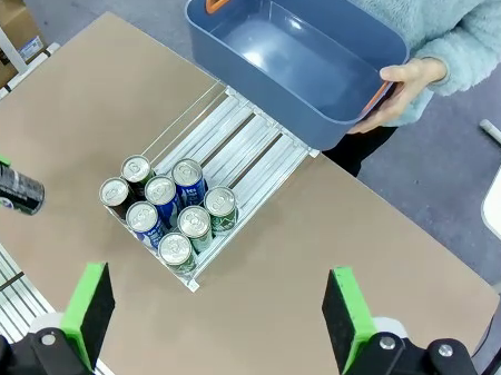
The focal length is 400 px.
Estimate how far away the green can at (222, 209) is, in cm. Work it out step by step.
Real size ~ 4.4 cm
Opposite edges: (209, 214), (236, 206)
Apparent size = sqrt((236 - 209)**2 + (214 - 206)**2) = 28 px
Depth = focal length * real size / apparent size = 400 * 4.4 / 28 = 62.9 cm
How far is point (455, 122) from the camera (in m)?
1.831
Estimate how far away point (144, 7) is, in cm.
220.1
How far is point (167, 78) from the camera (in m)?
0.915
